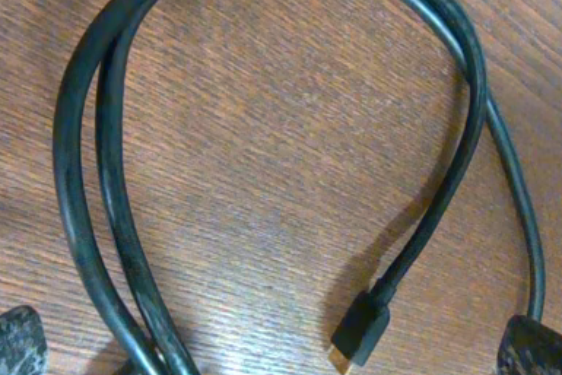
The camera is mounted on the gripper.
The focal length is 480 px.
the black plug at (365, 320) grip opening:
1.4cm
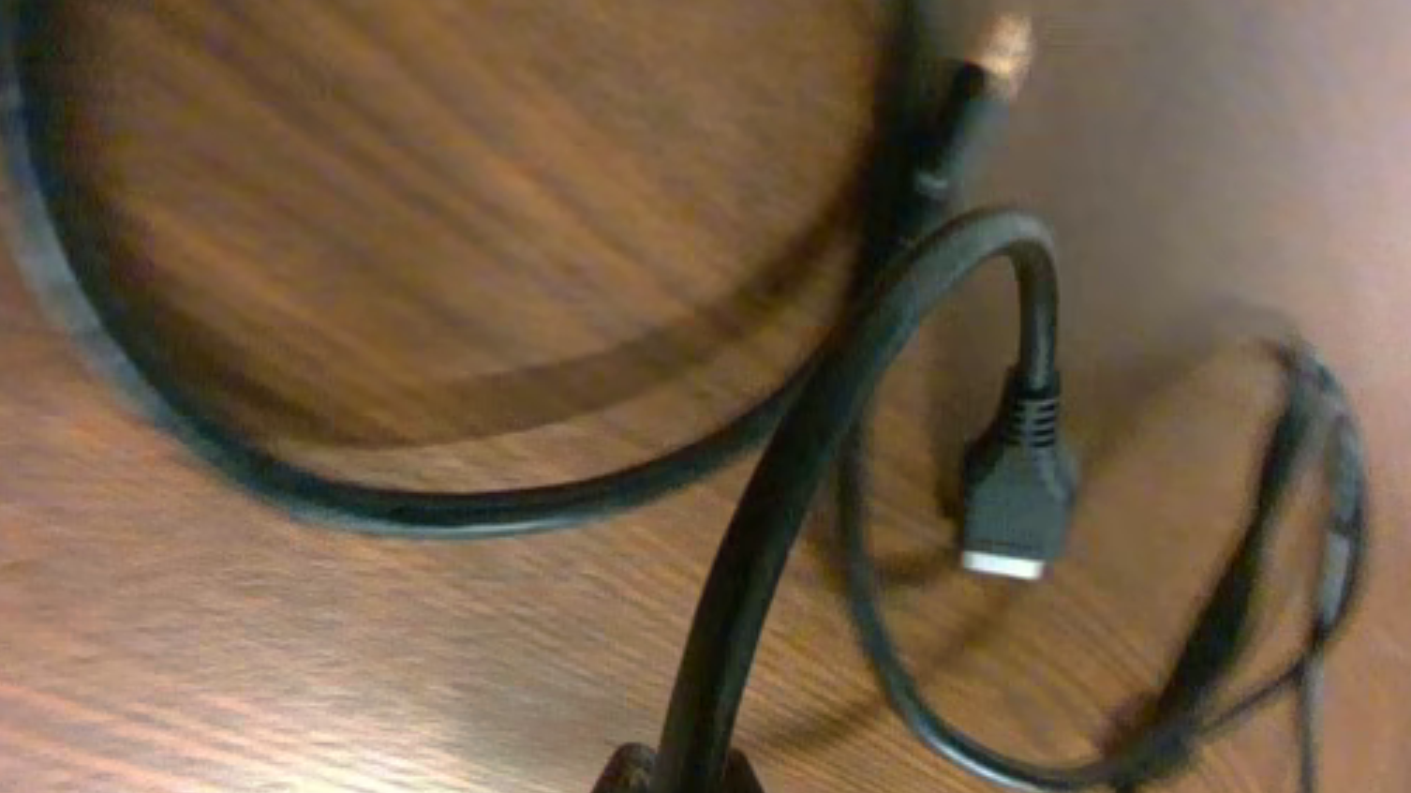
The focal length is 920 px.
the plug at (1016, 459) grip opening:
2.2cm
